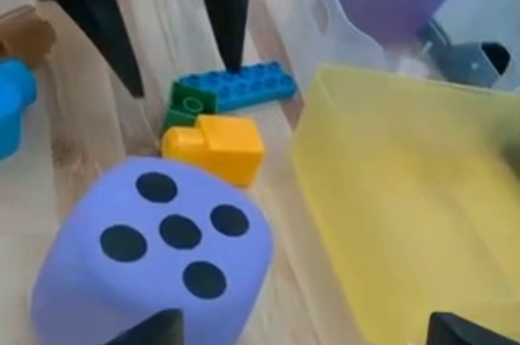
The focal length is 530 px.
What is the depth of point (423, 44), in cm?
54.9
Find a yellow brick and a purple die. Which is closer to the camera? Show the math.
Yellow brick: at (219, 147), depth: about 31.8 cm
Purple die: at (162, 248), depth: about 19.9 cm
Depths: 19.9 < 31.8
Closer to the camera: purple die
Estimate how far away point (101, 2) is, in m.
0.28
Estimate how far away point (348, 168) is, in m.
0.31
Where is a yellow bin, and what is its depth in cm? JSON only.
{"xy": [476, 209], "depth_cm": 43.1}
